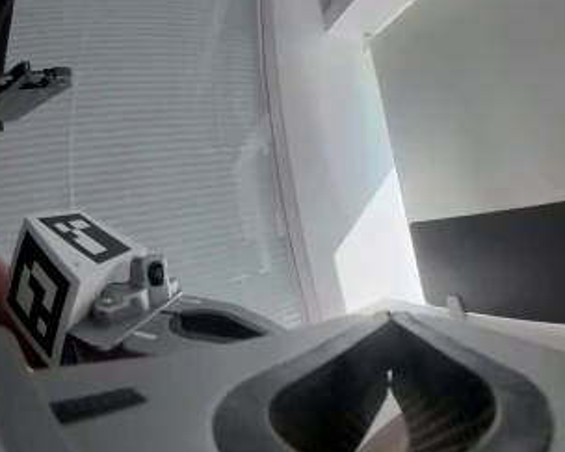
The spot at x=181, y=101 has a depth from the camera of 82.2 cm.
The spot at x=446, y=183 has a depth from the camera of 73.2 cm.
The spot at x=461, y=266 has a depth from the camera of 54.6 cm.
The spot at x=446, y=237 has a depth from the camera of 56.9 cm.
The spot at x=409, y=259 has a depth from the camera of 97.6 cm.
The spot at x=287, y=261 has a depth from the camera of 88.3 cm.
